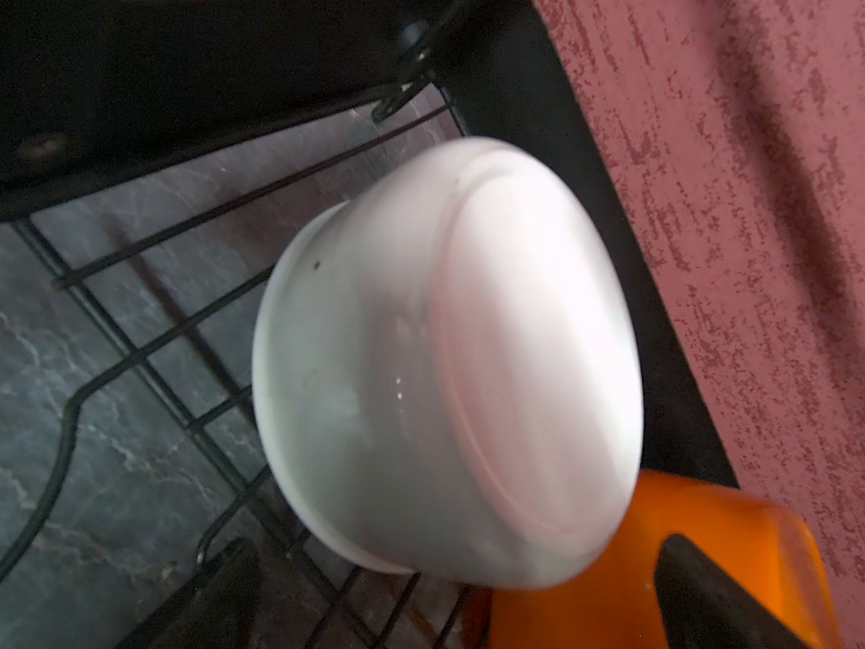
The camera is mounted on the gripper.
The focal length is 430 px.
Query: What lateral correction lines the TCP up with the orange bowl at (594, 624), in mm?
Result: right by 40
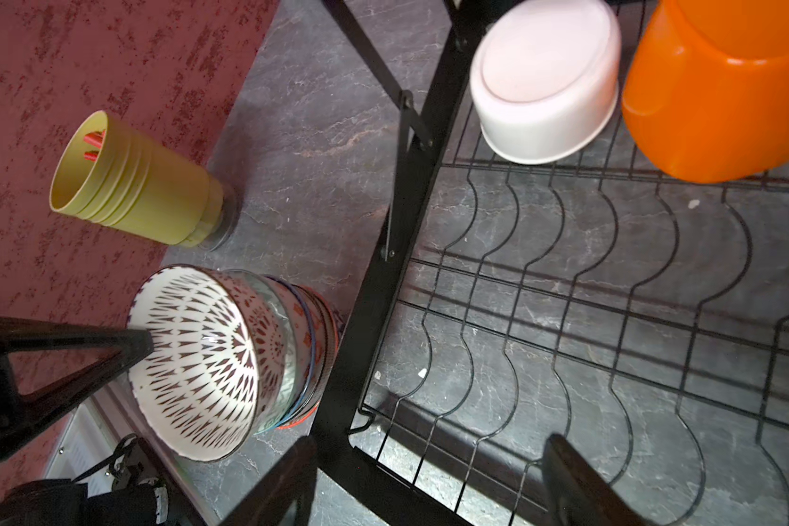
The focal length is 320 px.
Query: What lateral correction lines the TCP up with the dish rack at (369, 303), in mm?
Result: left by 42
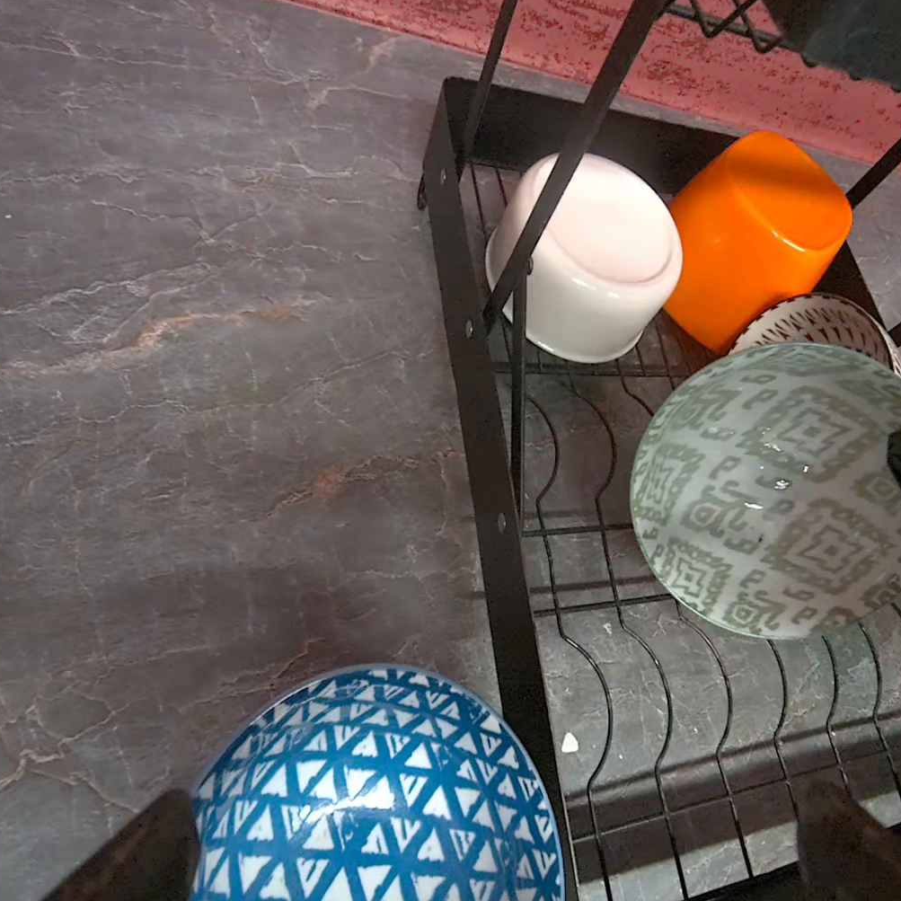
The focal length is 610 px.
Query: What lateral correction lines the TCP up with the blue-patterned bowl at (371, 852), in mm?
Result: left by 43
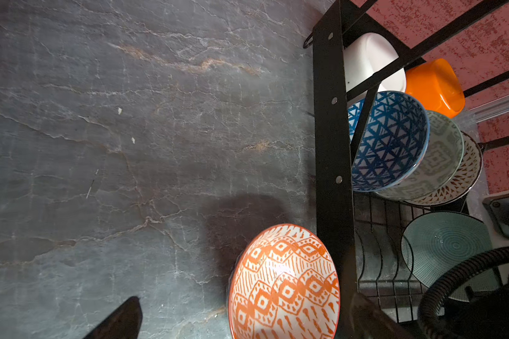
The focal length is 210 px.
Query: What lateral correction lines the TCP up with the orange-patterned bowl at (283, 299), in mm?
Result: right by 41
